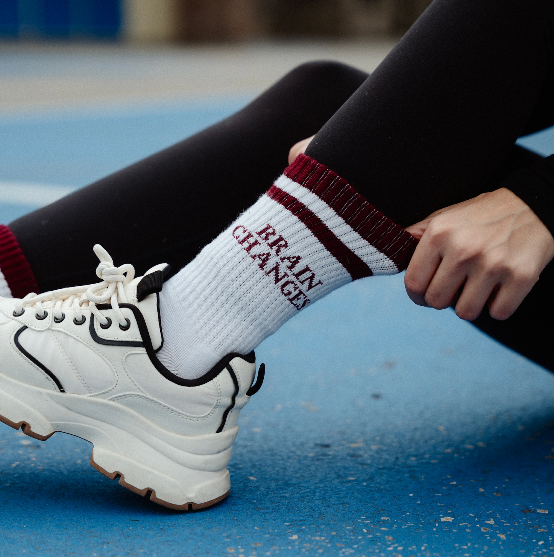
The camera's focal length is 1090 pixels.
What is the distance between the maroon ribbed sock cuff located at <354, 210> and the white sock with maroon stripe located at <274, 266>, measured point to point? 6.5cm.
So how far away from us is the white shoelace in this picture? 74.4cm.
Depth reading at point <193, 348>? 73.9cm.
